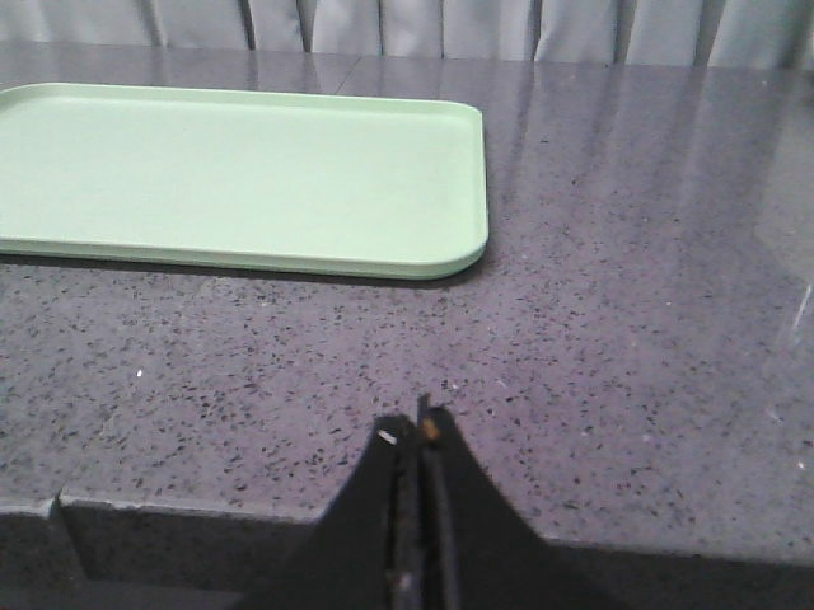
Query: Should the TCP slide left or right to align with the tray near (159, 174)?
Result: Should be left.
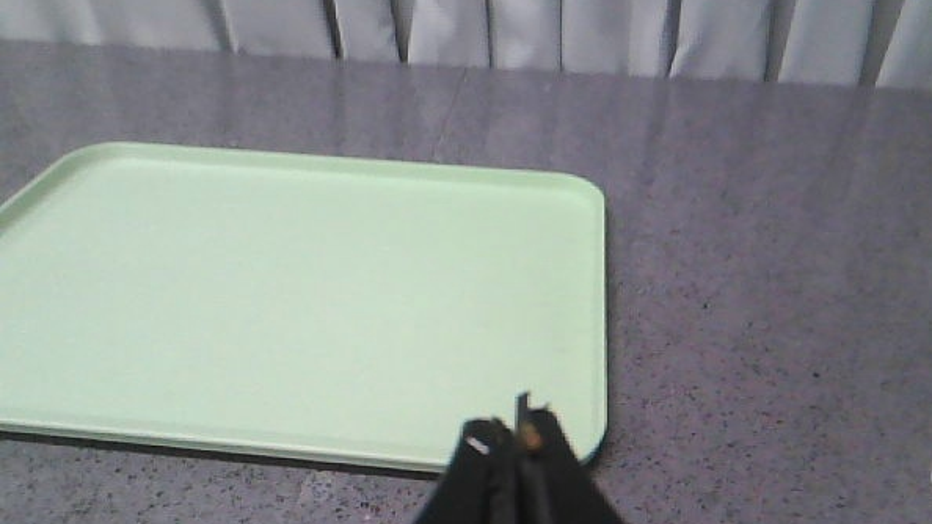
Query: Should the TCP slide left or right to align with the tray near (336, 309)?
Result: Should be left.
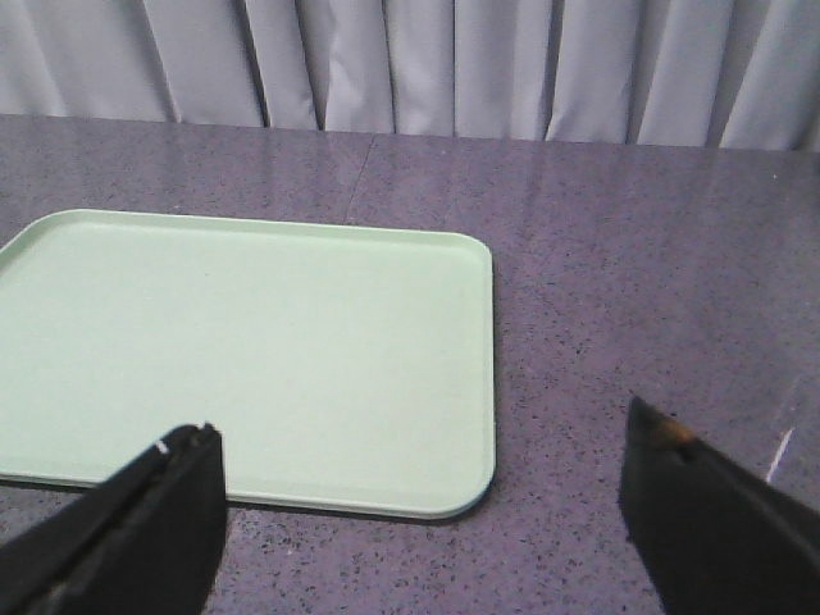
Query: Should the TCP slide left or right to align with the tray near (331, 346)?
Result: Should be left.
